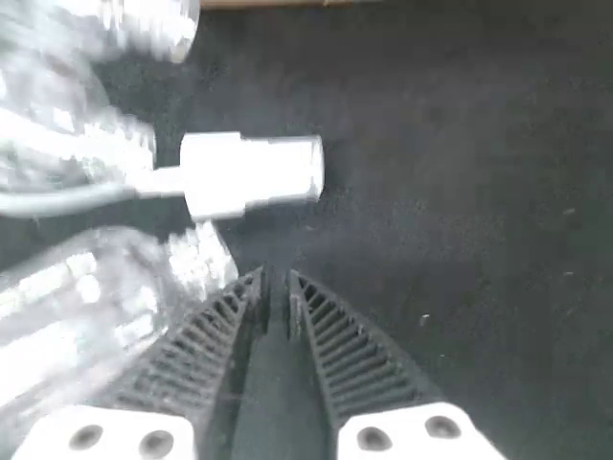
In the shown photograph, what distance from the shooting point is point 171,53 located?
14.9 cm

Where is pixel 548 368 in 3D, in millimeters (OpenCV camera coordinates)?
(83, 48, 146)

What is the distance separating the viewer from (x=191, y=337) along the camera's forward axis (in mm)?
105

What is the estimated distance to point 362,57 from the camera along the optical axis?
0.155 meters

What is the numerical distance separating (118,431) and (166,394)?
1.3 centimetres

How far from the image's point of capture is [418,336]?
5.80 inches

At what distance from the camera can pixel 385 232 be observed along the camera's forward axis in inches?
5.90

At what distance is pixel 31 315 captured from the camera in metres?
0.139

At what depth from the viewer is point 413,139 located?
0.500 ft

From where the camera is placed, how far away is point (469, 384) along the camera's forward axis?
0.146 meters

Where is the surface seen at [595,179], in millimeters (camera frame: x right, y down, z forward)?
(102, -16, 152)

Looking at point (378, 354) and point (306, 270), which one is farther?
point (306, 270)

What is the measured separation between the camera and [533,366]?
14.6 centimetres

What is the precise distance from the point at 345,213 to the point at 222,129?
0.170 feet

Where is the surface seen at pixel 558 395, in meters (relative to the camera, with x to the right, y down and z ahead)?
(0.086, 0.056, 0.145)

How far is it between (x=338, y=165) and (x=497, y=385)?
9.1 centimetres

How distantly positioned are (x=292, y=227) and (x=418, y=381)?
0.073 metres

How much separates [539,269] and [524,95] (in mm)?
61

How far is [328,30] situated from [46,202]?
0.115 m

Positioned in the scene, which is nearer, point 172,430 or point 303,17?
point 172,430

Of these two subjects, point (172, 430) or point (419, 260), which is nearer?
point (172, 430)
